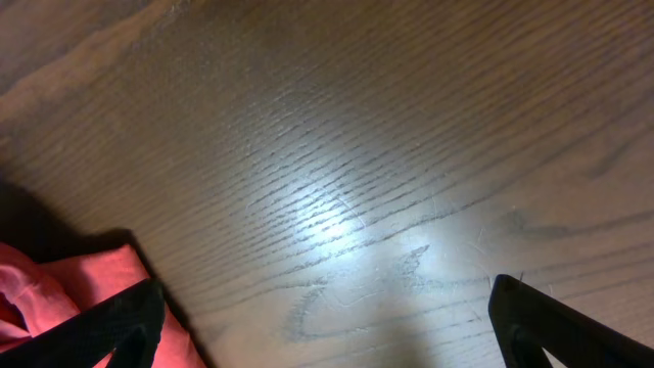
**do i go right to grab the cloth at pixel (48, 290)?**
No.

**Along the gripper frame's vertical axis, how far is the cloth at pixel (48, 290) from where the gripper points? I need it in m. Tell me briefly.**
Move the gripper 0.070 m down.

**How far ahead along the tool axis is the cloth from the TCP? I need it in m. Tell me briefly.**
0.079 m or so.

